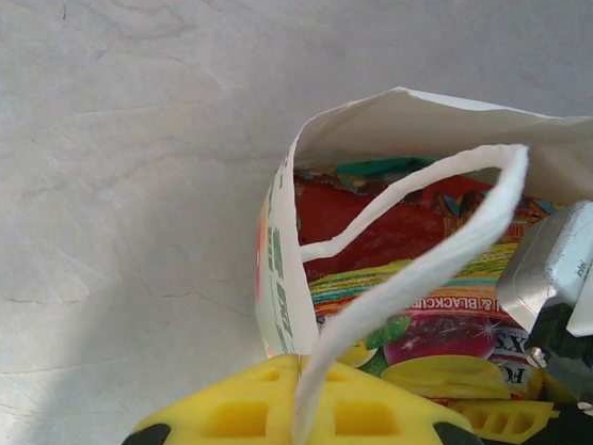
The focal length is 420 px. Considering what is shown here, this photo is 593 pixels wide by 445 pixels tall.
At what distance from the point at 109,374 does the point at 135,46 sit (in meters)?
0.271

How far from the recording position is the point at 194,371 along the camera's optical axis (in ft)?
1.142

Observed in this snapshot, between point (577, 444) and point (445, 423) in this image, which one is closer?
point (445, 423)

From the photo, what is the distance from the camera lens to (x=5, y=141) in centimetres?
32.0

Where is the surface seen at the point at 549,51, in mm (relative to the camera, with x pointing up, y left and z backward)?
(201, -299, -487)

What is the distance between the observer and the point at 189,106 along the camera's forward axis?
36.2cm

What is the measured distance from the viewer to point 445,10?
1.471 feet

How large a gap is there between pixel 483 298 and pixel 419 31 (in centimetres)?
35.1

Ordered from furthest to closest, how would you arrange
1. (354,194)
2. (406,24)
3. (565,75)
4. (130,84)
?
(565,75) → (406,24) → (130,84) → (354,194)

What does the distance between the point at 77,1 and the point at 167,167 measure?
15.4cm

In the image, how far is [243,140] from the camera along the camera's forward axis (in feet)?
1.227

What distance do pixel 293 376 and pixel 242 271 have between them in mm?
291

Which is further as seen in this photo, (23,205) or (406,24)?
(406,24)

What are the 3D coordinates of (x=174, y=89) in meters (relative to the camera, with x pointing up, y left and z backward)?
(0.115, 0.105, -0.359)

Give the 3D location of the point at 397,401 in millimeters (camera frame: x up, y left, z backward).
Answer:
(-30, -17, -69)

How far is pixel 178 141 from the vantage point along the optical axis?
0.358 m

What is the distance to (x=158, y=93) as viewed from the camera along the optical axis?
35.6 cm

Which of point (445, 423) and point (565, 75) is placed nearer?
point (445, 423)

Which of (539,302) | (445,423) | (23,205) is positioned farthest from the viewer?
(23,205)

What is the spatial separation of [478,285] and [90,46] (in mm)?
343

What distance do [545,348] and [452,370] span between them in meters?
0.064

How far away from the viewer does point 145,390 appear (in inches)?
13.24

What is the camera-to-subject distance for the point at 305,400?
6.7 centimetres
